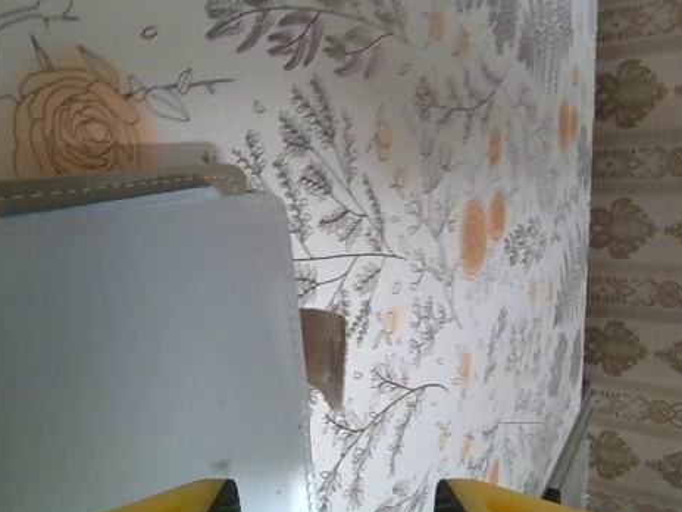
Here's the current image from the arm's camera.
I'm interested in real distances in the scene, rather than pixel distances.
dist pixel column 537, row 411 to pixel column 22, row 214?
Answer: 42.9 cm.
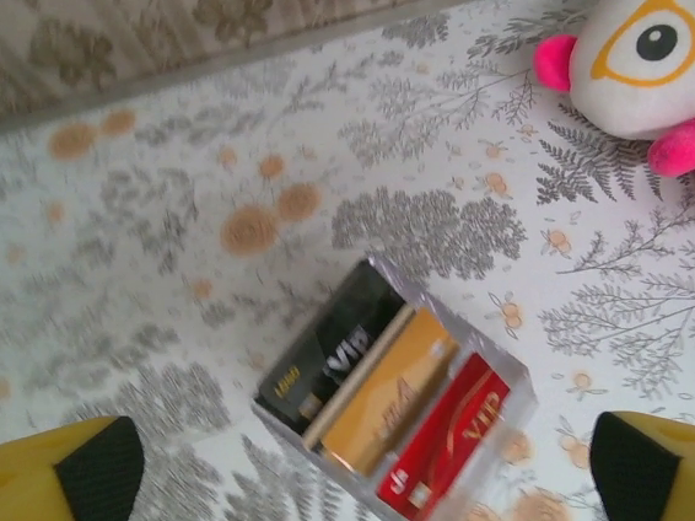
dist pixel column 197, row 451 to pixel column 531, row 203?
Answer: 27.1 cm.
